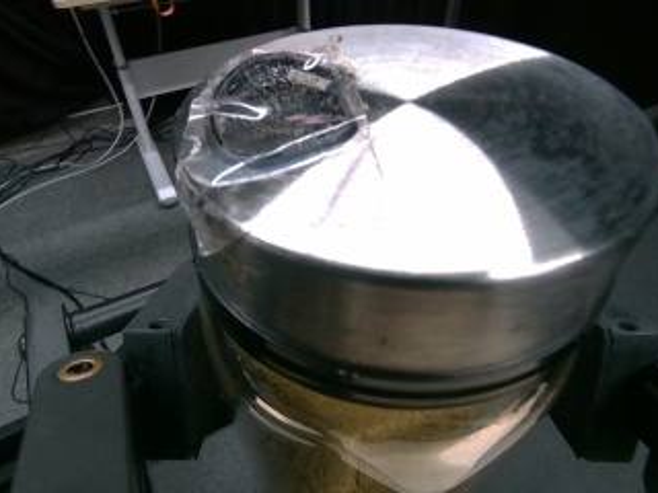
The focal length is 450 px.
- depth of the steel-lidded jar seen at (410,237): 5.4 centimeters
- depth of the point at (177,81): 170.5 centimeters
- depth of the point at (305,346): 6.2 centimeters
